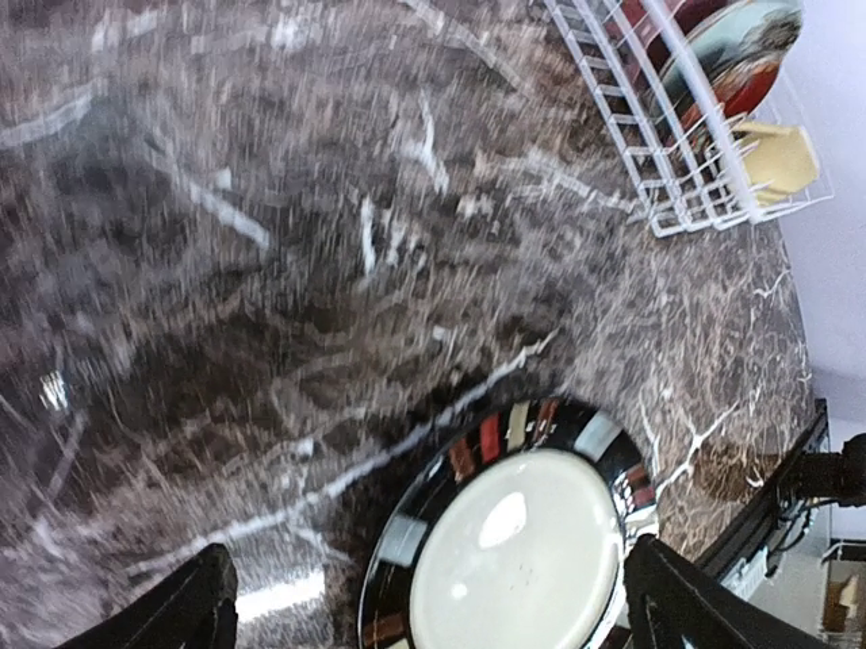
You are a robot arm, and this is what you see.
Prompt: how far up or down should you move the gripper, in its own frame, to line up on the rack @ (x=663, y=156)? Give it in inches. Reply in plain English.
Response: The up/down offset of the rack @ (x=663, y=156) from the tool axis, in the end effector's frame, is 3.2 in up.

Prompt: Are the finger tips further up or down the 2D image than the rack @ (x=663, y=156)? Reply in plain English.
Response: In the 2D image, the finger tips appear further down.

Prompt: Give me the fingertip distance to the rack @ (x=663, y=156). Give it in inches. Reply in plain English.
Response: Distance from the claw tips to the rack @ (x=663, y=156) is estimated at 16.9 in.

